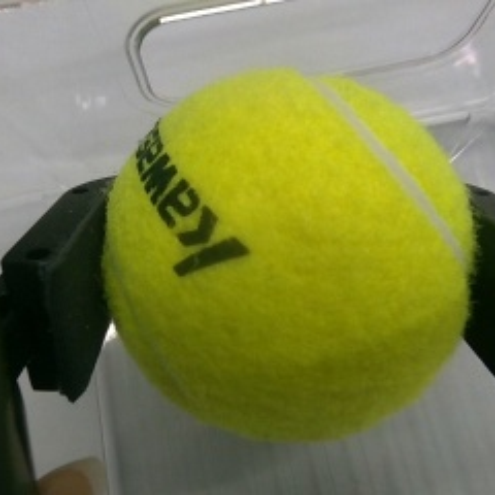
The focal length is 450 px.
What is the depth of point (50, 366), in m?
0.077
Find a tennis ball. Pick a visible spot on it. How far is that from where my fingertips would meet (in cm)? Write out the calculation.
Where the fingertips would meet: at (265, 228), depth ≈ 10.8 cm
Tennis ball: at (289, 248), depth ≈ 5.0 cm
Ahead = object depth - fingertip depth = 5.0 - 10.8 = -5.8 cm
Right of the fingertips ≈ 0.0 cm
Down from the fingertips ≈ 0.5 cm
Total distance = √(ahead² + right² + down²) = √((-5.8)² + 0.0² + 0.5²) = 5.8 cm
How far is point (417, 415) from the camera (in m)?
0.127
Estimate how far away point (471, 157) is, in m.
0.150
